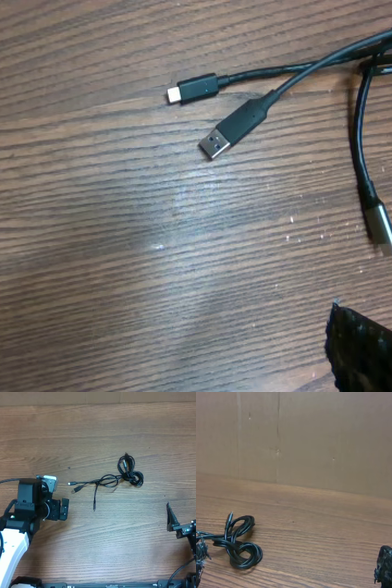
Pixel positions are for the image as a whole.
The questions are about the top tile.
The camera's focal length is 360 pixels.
- Can you tell me the distance from the gripper's fingers to the flat silvery-mouthed plug @ [231, 129], in centimetres? Answer in JSON.
- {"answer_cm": 12.7}
- How far sideways must you move the gripper to be aligned with the slim plug @ [192, 89], in centimetres? Answer in JSON. Positive means left.
- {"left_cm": -1.8}
- fingertips to the slim plug @ [192, 89], forward component along the gripper's axis only, in centimetres? Answer in JSON.
- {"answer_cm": 13.3}
- Vertical misalignment, gripper frame, to the slim plug @ [192, 89]: how much and which way, in centimetres? Answer in JSON. Count up as positive.
- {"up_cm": 3.9}
